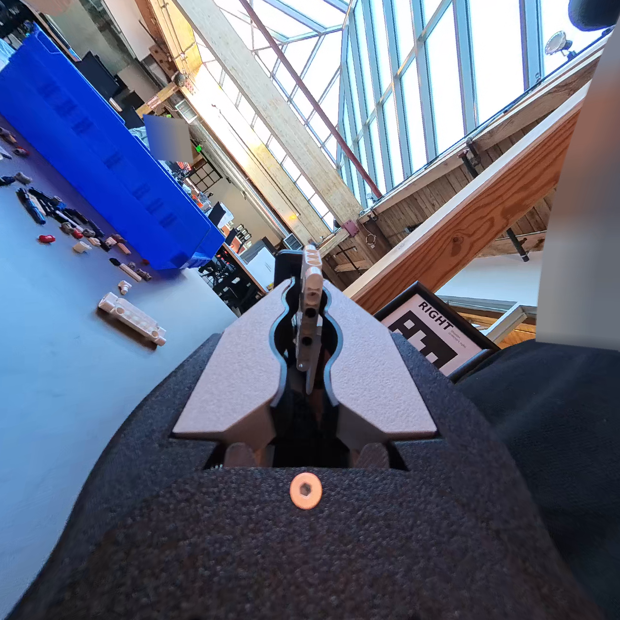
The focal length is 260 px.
Measure how much further back the surface at (x=614, y=502) is relative to the surface at (x=79, y=464).

0.05 meters.

I want to know how far the surface at (x=271, y=556) is from the camera.

0.04 meters.

Is the surface at (x=199, y=315) or is the surface at (x=200, y=249) the farther one from the camera?

The surface at (x=200, y=249).

In terms of depth, which comes first from the camera: the surface at (x=115, y=5) or the surface at (x=422, y=228)?

The surface at (x=422, y=228).

What distance separates the surface at (x=199, y=315) from the surface at (x=614, y=502)?

0.44 meters.

Taking depth into account, what's the distance between the surface at (x=422, y=228) and the surface at (x=271, y=556)?

1.02 meters.

